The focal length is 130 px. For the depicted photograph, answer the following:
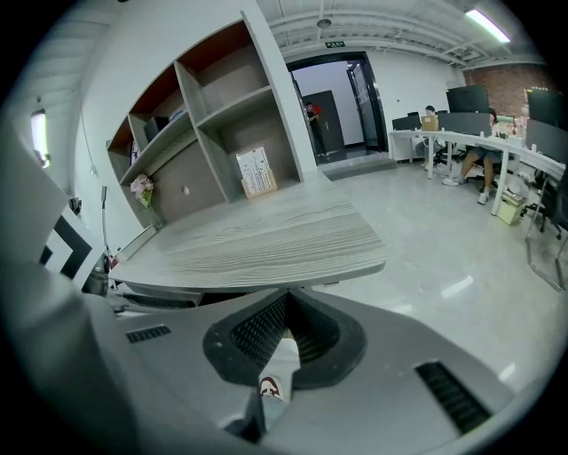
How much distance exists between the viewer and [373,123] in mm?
2308

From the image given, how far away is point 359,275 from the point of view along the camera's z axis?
100 mm

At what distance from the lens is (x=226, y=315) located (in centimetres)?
6.3

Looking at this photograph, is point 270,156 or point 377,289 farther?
point 377,289

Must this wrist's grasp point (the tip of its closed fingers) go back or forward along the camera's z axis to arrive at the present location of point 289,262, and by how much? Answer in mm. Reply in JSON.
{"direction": "forward", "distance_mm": 23}

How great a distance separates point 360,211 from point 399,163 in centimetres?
240.0

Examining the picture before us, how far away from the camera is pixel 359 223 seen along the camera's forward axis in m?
0.146

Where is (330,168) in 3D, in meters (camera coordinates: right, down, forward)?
(0.935, -1.212, 2.700)

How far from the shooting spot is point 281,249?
0.499ft

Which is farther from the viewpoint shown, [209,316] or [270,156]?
[270,156]

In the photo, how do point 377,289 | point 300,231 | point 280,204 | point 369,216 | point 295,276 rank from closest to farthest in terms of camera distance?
point 295,276
point 300,231
point 280,204
point 377,289
point 369,216

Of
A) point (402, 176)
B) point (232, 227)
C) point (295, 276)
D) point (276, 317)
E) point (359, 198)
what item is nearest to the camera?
point (276, 317)

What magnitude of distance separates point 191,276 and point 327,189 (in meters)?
0.285

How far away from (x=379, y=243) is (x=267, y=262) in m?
0.114

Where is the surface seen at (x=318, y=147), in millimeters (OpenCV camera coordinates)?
(881, -2186, 3478)

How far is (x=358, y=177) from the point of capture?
233.5 cm

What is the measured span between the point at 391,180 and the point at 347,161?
43.80 inches

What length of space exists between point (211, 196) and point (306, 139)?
18.80 inches

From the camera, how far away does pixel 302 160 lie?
0.463 m

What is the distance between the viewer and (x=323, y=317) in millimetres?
67

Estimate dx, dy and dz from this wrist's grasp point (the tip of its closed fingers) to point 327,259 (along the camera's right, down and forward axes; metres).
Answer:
(0.044, -0.021, 0.011)

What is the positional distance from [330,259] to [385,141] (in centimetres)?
366.7

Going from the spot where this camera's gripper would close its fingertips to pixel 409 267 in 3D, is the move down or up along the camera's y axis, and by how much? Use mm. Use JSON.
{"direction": "down", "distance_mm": 229}

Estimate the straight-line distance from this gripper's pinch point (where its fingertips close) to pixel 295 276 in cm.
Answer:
1.7

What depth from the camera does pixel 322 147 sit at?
11.318ft

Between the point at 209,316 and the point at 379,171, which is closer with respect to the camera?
the point at 209,316

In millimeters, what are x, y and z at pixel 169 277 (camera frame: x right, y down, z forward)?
(-190, 86, 166)
